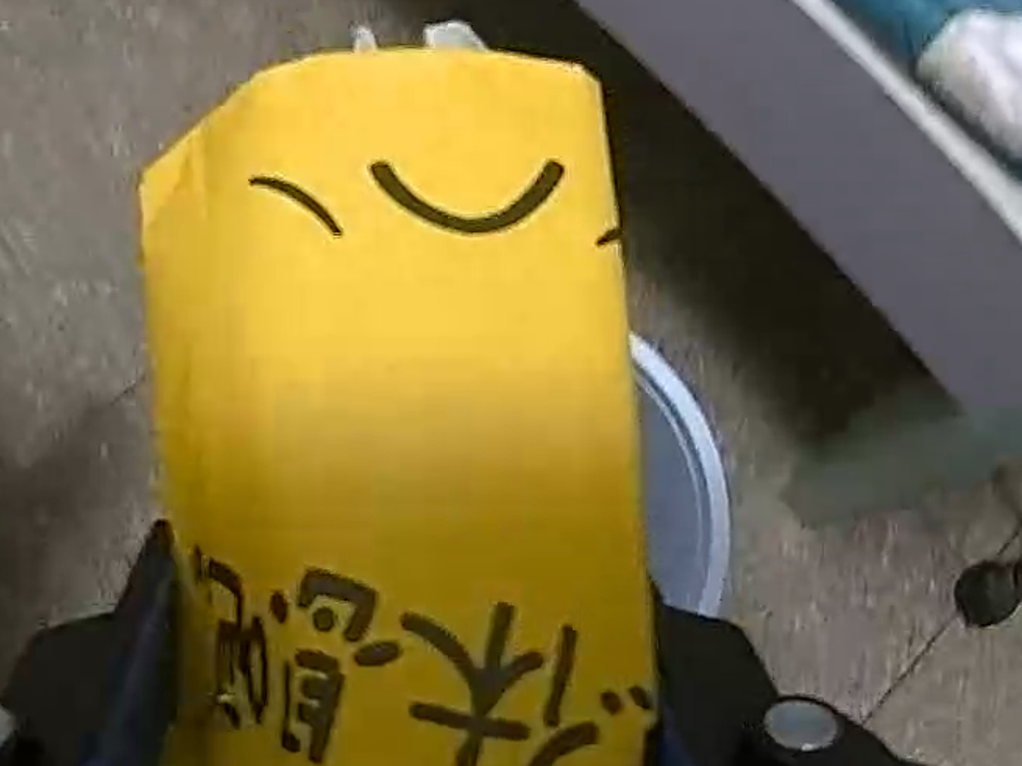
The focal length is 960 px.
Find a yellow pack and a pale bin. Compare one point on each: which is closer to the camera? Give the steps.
Yellow pack: pixel (398, 445), depth ≈ 8.6 cm
Pale bin: pixel (687, 492), depth ≈ 47.5 cm
Compare the depths: 8.6 < 47.5
Closer to the camera: yellow pack
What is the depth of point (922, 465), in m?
0.52
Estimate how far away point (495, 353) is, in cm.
8.9
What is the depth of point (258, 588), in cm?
8.7
